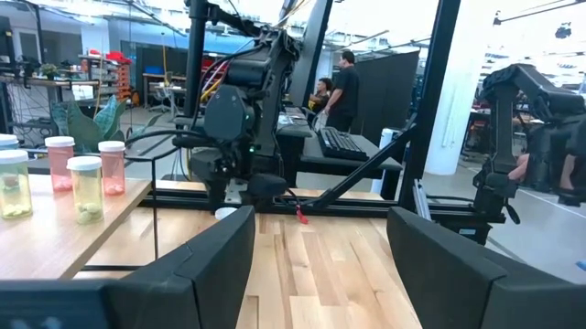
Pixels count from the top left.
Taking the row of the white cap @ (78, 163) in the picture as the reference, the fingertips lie below it.
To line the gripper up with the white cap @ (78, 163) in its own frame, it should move 21.5 centimeters to the left and 3.5 centimeters down.
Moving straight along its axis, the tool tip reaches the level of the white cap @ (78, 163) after 16.3 centimeters.
